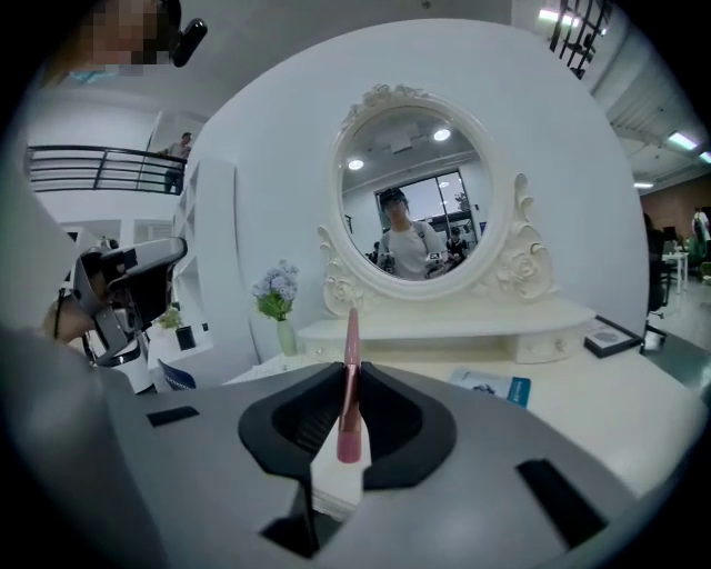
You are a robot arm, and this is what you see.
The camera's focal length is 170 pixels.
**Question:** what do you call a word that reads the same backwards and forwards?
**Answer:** a palindrome

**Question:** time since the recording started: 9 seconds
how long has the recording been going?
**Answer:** it's been going for 9 seconds.

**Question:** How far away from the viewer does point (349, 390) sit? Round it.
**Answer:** 4 inches

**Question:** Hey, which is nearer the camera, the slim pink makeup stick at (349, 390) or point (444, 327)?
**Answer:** the slim pink makeup stick at (349, 390)

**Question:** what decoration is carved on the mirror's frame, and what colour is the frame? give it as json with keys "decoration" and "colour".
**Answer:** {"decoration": "flowers and scrolls", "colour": "cream white"}

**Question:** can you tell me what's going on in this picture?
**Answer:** a gripper is holding a slim pink stick in front of an ornate white mirror, with a person reflected in the glass and a vase of flowers off to the side.

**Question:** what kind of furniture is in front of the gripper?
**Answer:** a white vanity table

